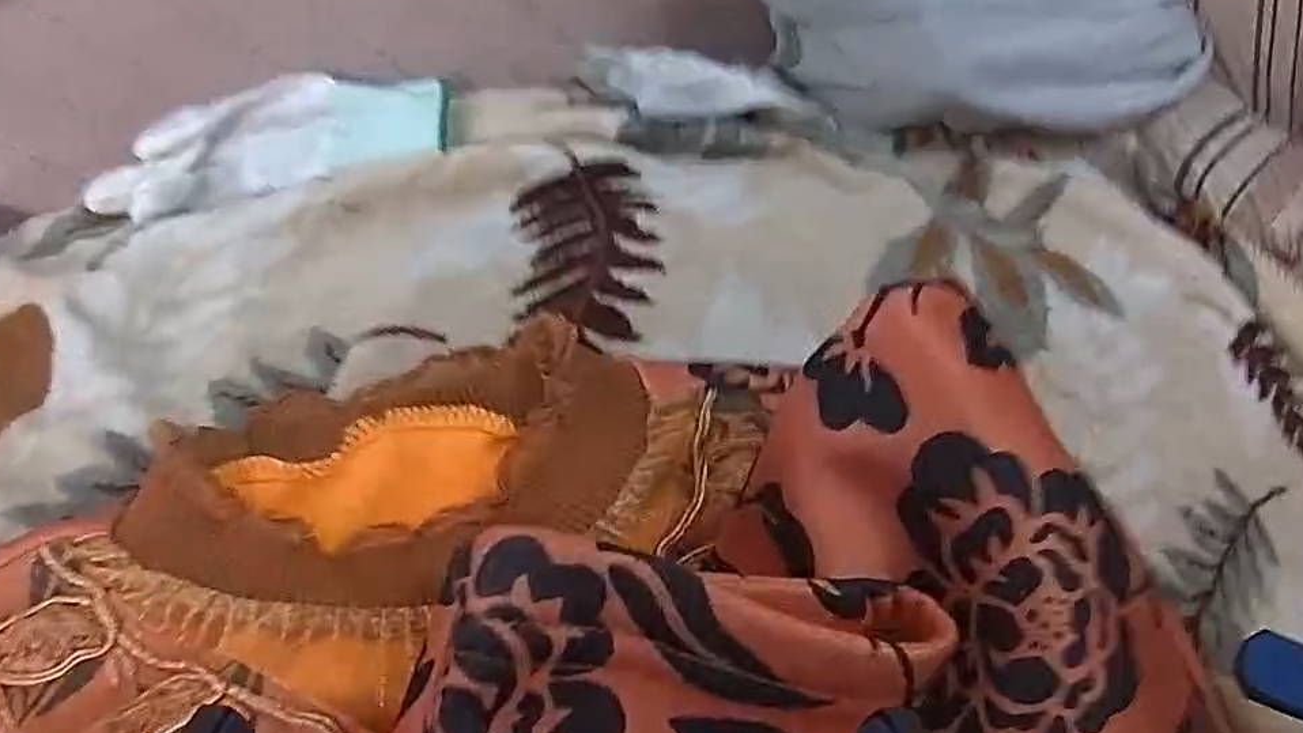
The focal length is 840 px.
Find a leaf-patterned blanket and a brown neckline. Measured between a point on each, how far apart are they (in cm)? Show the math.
Leaf-patterned blanket: at (1182, 385), depth ~ 32.3 cm
Brown neckline: at (578, 410), depth ~ 26.5 cm
Gap across the image ~ 30.5 cm
Depth gap = 32.3 - 26.5 = 5.8 cm
Distance = sqrt(gap across the image**2 + depth gap**2) = sqrt(30.5**2 + 5.8**2) = 31.0 cm
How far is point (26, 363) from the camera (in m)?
0.275
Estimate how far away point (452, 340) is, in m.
0.299
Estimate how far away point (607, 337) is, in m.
0.303
